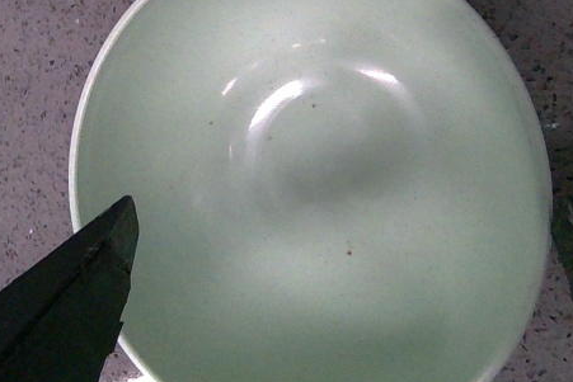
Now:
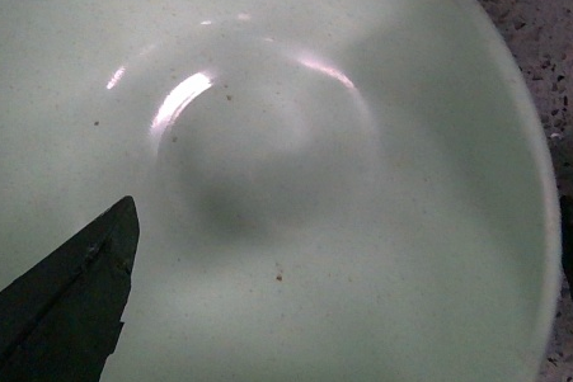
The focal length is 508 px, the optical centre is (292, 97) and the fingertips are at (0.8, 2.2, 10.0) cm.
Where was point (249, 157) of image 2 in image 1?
[328, 152]
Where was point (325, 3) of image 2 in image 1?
[378, 26]
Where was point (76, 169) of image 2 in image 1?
[195, 158]
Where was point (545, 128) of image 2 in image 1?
[539, 120]
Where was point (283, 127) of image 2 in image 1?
[356, 128]
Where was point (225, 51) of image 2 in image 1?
[311, 68]
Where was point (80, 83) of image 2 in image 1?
[202, 90]
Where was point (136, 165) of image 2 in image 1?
[240, 157]
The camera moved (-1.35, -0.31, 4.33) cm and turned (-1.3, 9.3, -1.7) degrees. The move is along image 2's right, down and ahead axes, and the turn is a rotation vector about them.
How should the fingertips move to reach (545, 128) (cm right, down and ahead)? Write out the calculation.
Match in image 1: (539, 120)
Lens distortion: small
Corrected for the turn = (539, 120) rotated by (1.3, -9.3, 1.7) degrees = (443, 113)
Shift in x = 443 − 545 = -102 px
Pixels from centre = 443 − 292 = 151 px
Depth = (focal length × move right − pixels from centre × move ahead) ÷ shift = (508 × (-1.35) − 151 × 4.33) ÷ (-102) = (-685.8 − 653.83) ÷ (-102) = -1339.63 ÷ (-102) = 13.1 cm
Right of the camera = (x − centre x) × depth ÷ focal length = (545 − 292) × 13.1 ÷ 508 = 6.5 cm
Down from the camera = (y − centre y) × depth ÷ focal length = (128 − 97) × 13.1 ÷ 508 = 0.8 cm
From the fingertips = (right, down, depth) − fingertips = (6.5, 0.8, 13.1) − (0.8, 2.2, 10.0) = (5.7, -1.4, 3.1) cm
Is that point where the fingertips would close? no
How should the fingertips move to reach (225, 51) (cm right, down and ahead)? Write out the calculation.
Match in image 1: (311, 68)
Lens distortion: small
Corrected for the turn = (311, 68) rotated by (1.3, -9.3, 1.7) degrees = (229, 56)
Shift in y = 56 − 51 = 5 px, too small to triangulate
Depth by eye ≈ 13.6 cm
Right of the camera = (x − centre x) × depth ÷ focal length = (225 − 292) × 13.6 ÷ 508 = -1.8 cm
Down from the camera = (y − centre y) × depth ÷ focal length = (51 − 97) × 13.6 ÷ 508 = -1.2 cm
From the fingertips = (right, down, depth) − fingertips = (-1.8, -1.2, 13.6) − (0.8, 2.2, 10.0) = (-2.6, -3.4, 3.6) cm
Is that point where the fingertips would close? no
